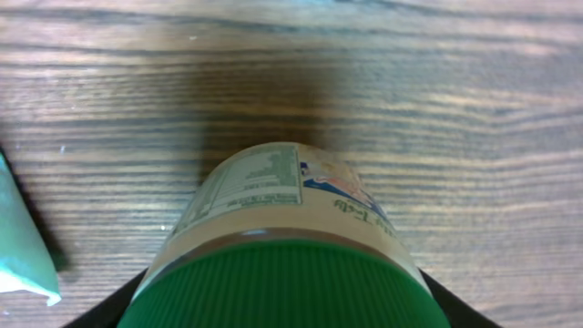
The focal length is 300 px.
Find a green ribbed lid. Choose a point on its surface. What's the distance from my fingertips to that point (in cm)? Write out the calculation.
Where the fingertips would meet: pixel (288, 271), depth ≈ 9.5 cm
Green ribbed lid: pixel (304, 283), depth ≈ 5.0 cm
Forward = object depth − fingertip depth = 5.0 − 9.5 = -4.5 cm
Right of the fingertips ≈ 0.3 cm
Down from the fingertips ≈ -1.4 cm
Straight-line distance = √(forward² + right² + down²) = √((-4.5)² + 0.3² + (-1.4)²) = 4.7 cm
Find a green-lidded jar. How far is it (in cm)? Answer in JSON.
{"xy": [284, 255], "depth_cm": 5.5}
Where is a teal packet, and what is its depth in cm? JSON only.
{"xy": [27, 267], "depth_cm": 10.5}
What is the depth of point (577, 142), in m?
0.109
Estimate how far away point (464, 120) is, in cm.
10.5
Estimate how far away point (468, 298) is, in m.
0.132
